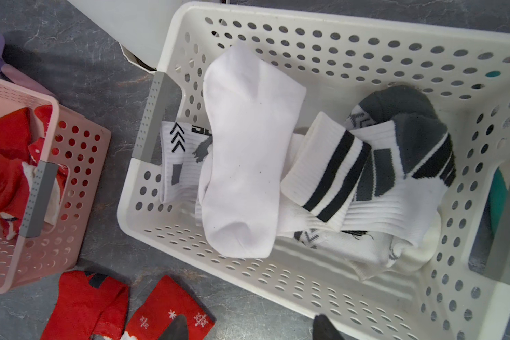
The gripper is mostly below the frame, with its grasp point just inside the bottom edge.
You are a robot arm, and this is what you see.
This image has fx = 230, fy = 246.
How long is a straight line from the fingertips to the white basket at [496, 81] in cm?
about 24.4cm

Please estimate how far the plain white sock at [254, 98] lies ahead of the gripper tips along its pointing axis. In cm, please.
about 15.3cm

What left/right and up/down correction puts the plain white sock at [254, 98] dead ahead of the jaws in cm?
right 0.4cm / up 7.2cm

